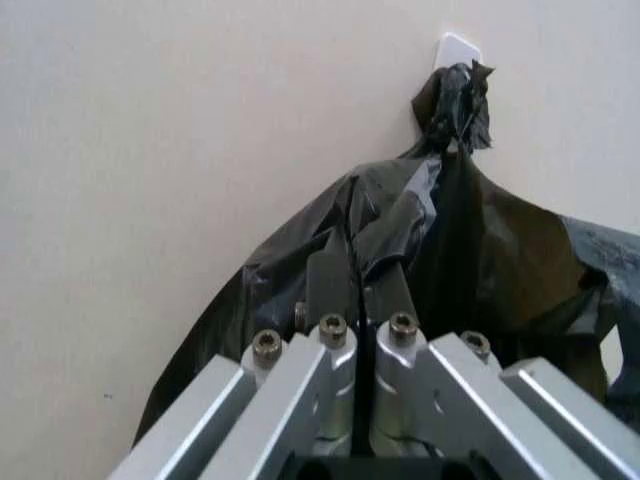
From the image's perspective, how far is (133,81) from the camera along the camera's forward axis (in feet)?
0.79

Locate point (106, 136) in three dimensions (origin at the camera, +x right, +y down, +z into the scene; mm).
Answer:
(-160, -60, 241)

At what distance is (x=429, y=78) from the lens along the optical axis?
0.991 ft

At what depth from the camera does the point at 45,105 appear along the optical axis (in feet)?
0.76

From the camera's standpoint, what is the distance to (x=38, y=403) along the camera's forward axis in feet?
0.81

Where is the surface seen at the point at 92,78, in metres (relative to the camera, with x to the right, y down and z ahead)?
(-0.167, -0.091, 0.236)

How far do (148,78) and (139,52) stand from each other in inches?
0.59

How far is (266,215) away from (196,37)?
4.63 inches

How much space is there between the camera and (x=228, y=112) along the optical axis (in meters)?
0.26

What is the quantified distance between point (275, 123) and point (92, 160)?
14.1 centimetres

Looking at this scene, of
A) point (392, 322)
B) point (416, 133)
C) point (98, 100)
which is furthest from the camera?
point (416, 133)

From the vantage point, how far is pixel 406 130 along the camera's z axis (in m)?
0.31

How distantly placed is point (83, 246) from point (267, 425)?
0.817 feet

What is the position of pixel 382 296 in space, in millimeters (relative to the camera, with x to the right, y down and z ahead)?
(22, 14, 108)

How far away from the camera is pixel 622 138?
36.3 centimetres

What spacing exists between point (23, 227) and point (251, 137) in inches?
6.89

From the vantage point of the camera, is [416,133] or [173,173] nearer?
[173,173]

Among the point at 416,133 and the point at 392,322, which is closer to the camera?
the point at 392,322

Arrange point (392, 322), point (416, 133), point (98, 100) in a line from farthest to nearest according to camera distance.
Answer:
1. point (416, 133)
2. point (98, 100)
3. point (392, 322)

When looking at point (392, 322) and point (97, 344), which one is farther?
point (97, 344)

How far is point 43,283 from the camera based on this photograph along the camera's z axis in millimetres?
241

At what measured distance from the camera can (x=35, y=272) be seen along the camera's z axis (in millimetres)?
240
